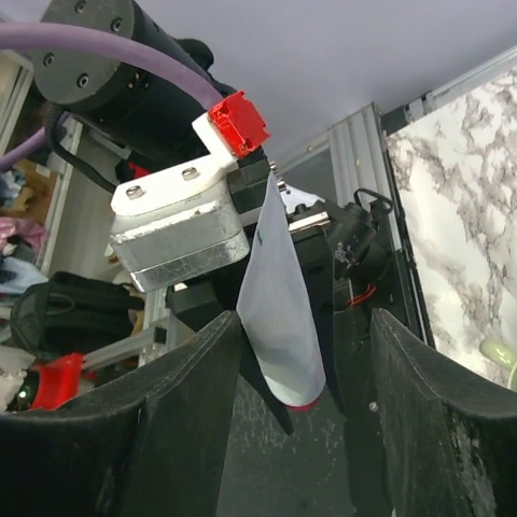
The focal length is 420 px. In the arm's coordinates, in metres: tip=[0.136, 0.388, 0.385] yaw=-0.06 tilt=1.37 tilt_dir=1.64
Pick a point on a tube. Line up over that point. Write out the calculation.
Tube: at (205, 92)
Spot straight below the gripper: (305, 316)
Offset right in the picture ≈ 0.000 m
Offset up in the picture ≈ 0.060 m
Picture right, in the arm's axes = (cos(yaw), sin(yaw)) = (cos(-0.06), sin(-0.06)) = (0.998, -0.060)
Picture up, in the arm's axes = (-sin(yaw), cos(yaw)) = (0.060, 0.998)
Move = offset right × picture right + offset up × picture up = 0.000 × (0.998, -0.060) + 0.060 × (0.060, 0.998) = (0.004, 0.060) m
Goal = tip + move = (0.136, 0.388) + (0.004, 0.060) = (0.140, 0.448) m
Length of the move = √(0.004² + 0.060²) = 0.060 m
Lined up before the move (within 0.02 m)? 0.060 ≥ 0.02, so no
